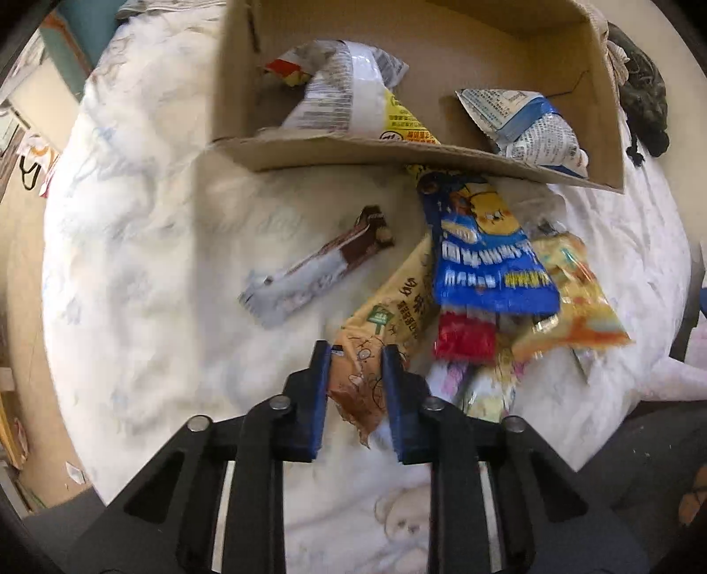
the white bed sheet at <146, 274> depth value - 128 mm
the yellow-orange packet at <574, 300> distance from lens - 115 mm
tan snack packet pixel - <393, 309>
